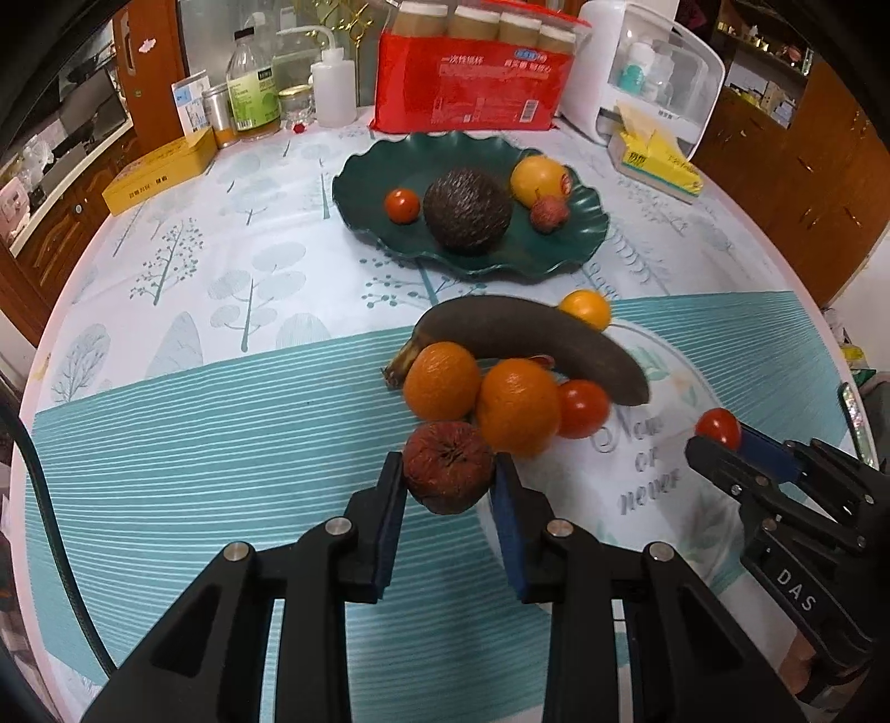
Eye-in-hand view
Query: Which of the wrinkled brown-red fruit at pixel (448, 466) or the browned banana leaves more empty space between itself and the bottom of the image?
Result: the browned banana
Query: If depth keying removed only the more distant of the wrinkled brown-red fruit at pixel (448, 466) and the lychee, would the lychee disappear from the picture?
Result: yes
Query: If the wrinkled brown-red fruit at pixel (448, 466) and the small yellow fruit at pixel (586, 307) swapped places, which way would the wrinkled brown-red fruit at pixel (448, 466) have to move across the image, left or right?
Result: right
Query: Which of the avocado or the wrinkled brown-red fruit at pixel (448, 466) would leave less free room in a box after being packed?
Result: the avocado
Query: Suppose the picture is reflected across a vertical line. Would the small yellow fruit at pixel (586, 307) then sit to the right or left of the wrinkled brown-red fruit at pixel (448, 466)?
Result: left
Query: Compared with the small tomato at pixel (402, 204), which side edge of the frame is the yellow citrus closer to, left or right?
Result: right
